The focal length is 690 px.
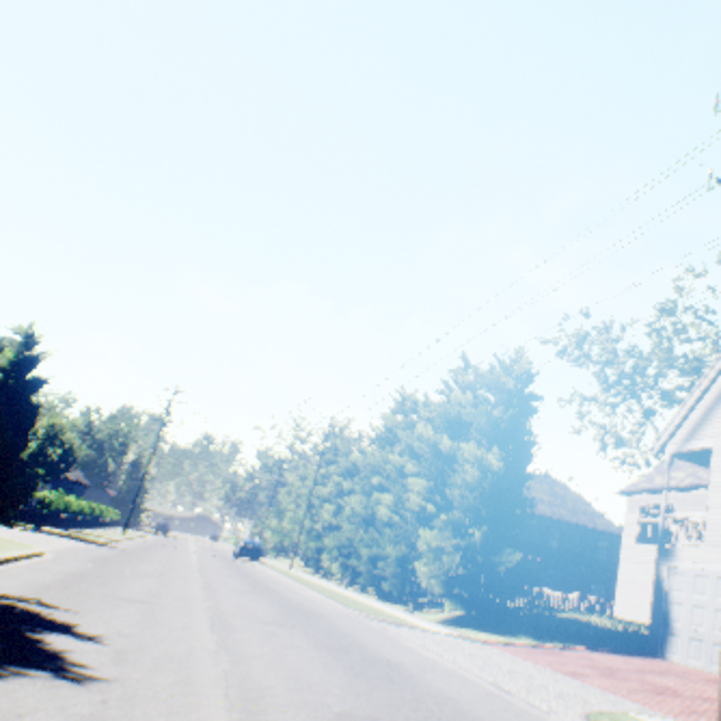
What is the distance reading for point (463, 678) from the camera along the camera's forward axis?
38.3 ft

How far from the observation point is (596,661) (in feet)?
61.4

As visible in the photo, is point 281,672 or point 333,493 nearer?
point 281,672

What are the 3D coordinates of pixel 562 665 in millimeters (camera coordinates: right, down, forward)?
(5239, 7758, 17234)

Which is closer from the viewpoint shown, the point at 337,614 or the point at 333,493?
the point at 337,614

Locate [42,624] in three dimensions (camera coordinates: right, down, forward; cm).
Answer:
(-388, 334, 988)

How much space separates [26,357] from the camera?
40467mm

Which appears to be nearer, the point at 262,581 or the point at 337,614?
the point at 337,614

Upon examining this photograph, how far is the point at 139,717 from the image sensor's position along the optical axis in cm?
614

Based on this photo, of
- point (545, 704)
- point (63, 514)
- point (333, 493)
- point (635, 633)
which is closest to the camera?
point (545, 704)

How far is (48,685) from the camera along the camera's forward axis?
673 cm

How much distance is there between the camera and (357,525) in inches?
1692

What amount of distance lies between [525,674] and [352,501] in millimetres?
28542

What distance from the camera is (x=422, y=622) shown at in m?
22.7

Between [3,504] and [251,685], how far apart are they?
34227 mm

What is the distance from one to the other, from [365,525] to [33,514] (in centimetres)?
1882

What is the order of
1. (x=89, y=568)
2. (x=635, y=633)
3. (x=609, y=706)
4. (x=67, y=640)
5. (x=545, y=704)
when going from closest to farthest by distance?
(x=67, y=640), (x=545, y=704), (x=609, y=706), (x=89, y=568), (x=635, y=633)

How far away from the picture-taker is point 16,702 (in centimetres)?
602

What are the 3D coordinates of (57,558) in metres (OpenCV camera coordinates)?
(-8.32, 5.61, 22.03)

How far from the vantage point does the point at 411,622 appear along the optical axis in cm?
2175

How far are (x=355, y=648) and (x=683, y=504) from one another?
21629 millimetres

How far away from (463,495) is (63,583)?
587 inches

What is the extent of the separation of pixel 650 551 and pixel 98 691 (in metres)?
29.2
